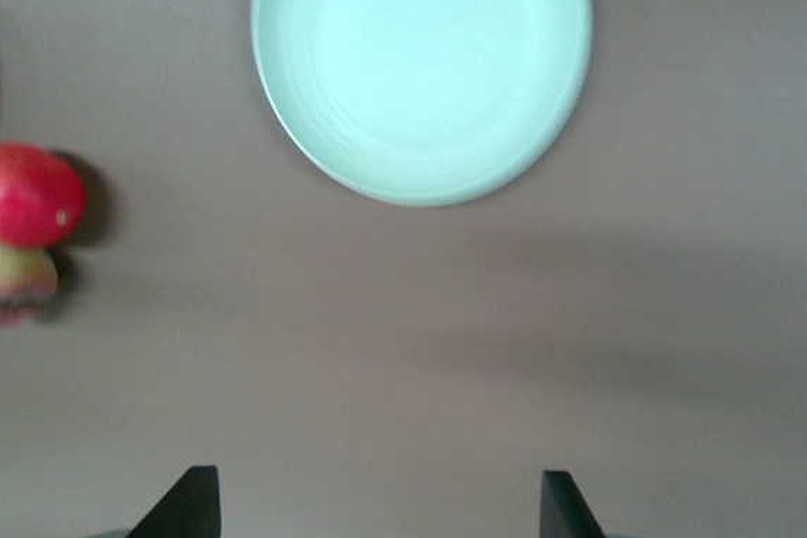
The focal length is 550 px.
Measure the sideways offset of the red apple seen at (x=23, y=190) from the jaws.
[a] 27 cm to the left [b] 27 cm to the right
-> a
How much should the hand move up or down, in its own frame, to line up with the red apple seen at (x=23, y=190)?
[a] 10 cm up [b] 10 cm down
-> a
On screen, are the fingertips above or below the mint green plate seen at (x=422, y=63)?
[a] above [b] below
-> b
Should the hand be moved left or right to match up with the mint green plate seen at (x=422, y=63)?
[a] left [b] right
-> b
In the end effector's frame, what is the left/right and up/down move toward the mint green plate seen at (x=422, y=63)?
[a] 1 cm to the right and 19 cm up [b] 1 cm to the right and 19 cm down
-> a
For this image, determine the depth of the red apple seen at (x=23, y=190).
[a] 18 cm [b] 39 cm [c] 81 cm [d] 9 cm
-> b
